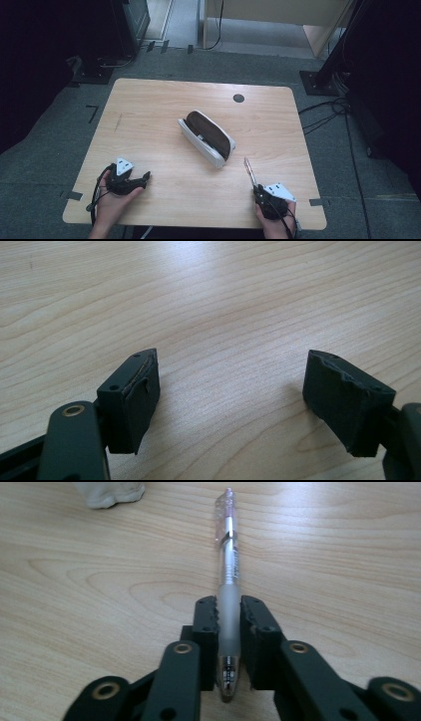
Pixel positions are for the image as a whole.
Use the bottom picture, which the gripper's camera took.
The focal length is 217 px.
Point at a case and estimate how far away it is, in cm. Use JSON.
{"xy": [108, 492], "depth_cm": 16.1}
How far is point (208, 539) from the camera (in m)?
0.15
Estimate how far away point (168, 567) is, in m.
0.14
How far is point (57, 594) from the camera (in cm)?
12.8
